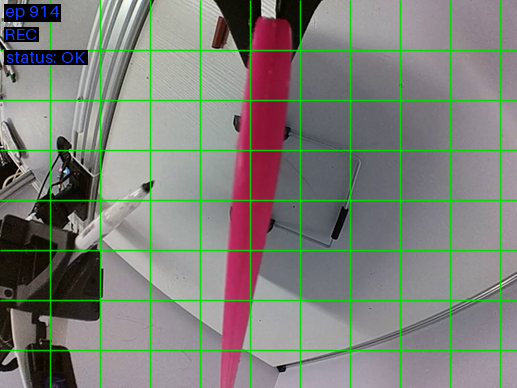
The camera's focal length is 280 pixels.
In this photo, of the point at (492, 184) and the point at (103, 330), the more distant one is the point at (103, 330).
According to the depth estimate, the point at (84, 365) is 51.2 centimetres from the camera.
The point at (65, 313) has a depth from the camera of 15.2 centimetres.
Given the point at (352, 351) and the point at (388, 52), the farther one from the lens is the point at (352, 351).
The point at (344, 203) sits 37.8 centimetres from the camera.
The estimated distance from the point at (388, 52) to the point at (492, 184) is 21.9 centimetres.
